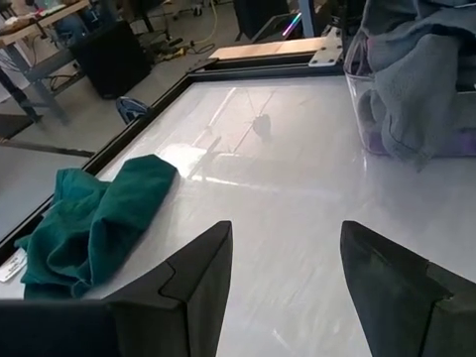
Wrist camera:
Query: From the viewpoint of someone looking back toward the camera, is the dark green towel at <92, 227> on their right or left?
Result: Right
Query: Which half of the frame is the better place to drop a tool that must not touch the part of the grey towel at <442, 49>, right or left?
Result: Left
